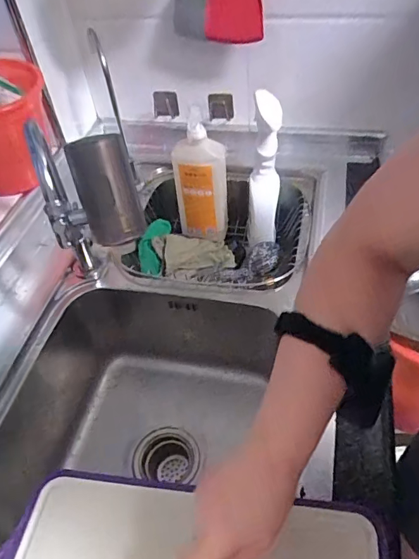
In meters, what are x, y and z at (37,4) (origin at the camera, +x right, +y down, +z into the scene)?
(-0.271, -0.432, 0.738)

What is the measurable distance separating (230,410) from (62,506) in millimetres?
325

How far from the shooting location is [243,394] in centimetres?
74.0

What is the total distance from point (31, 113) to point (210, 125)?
0.32 meters

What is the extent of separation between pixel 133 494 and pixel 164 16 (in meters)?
0.60

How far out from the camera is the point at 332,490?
18.42 inches

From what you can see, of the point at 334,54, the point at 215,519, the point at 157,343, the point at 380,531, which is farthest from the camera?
the point at 157,343

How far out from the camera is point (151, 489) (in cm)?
47.2

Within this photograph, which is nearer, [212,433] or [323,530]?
[323,530]

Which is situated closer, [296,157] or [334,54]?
[334,54]

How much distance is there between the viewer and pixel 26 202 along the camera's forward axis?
659 mm

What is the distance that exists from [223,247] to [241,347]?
191 mm

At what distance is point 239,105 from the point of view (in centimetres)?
75.9

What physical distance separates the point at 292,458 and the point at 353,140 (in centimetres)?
58.0

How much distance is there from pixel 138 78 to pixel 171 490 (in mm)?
615

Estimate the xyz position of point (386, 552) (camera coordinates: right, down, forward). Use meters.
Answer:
(0.168, 0.259, 0.415)

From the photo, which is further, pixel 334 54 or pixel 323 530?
pixel 334 54

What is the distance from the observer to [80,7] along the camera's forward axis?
63.3 centimetres

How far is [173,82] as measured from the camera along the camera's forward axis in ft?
2.58

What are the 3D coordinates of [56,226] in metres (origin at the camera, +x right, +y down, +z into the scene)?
(-0.153, -0.052, 0.459)

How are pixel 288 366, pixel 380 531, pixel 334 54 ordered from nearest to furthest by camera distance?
pixel 288 366
pixel 380 531
pixel 334 54

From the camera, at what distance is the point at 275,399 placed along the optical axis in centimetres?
35.9

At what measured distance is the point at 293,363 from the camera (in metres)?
0.36
